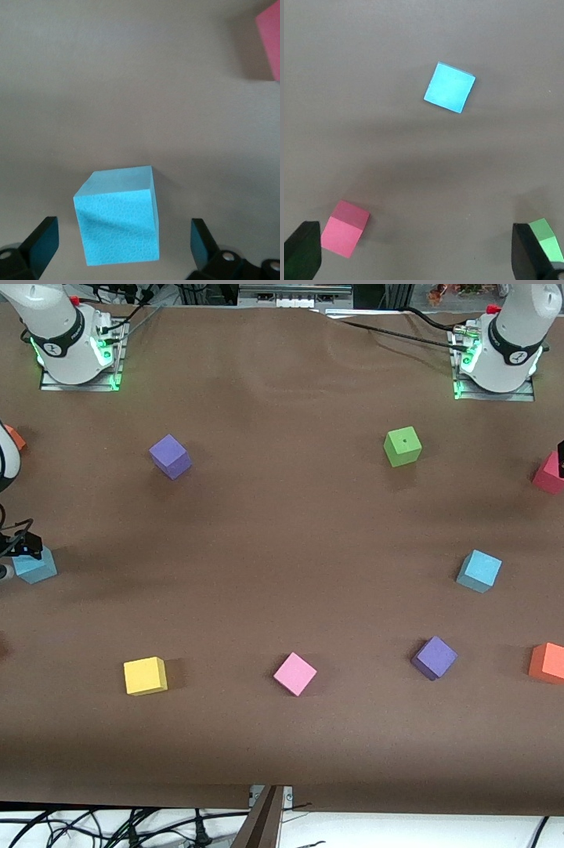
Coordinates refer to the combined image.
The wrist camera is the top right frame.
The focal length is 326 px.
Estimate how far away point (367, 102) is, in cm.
55.3
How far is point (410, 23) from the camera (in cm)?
52.8
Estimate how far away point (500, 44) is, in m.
0.536
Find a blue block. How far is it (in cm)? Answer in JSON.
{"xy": [449, 88], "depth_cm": 49.0}
